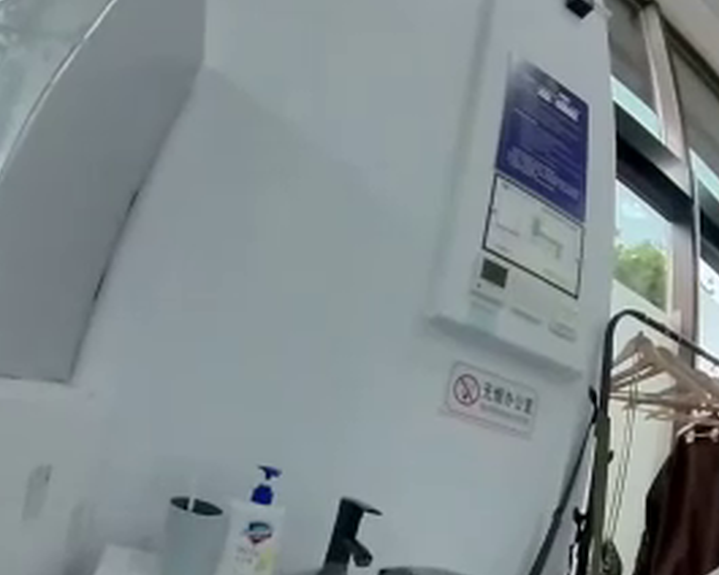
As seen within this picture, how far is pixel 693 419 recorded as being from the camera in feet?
3.936

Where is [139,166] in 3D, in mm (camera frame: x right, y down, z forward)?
(-375, -220, 670)

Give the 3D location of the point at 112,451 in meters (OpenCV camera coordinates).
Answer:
(-0.409, 0.254, 0.574)

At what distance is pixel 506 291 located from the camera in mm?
878

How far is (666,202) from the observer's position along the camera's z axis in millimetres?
1908

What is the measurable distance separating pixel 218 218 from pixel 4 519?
0.585 metres

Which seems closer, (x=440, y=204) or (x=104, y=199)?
(x=104, y=199)

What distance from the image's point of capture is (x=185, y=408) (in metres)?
0.636

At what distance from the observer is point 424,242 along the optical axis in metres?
0.883

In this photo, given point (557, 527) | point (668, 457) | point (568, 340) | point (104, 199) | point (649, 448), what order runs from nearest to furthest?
point (104, 199) < point (557, 527) < point (568, 340) < point (668, 457) < point (649, 448)

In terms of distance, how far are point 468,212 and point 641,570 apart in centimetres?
143.6

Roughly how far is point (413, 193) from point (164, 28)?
1.864 ft

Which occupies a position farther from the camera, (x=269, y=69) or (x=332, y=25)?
(x=332, y=25)

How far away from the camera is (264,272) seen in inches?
29.39

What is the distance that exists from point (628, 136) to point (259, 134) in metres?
1.766

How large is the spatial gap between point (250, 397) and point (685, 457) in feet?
4.957

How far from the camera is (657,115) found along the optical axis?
7.623ft

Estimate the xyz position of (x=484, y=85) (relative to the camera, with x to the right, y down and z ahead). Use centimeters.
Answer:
(32.3, -54.4, 104.7)

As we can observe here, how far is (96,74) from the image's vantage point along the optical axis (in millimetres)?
417

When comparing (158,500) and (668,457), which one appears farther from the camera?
(668,457)

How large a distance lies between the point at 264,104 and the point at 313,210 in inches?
10.05

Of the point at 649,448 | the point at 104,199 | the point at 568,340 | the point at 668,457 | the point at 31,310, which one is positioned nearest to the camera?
the point at 31,310

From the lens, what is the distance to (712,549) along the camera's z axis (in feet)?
2.886
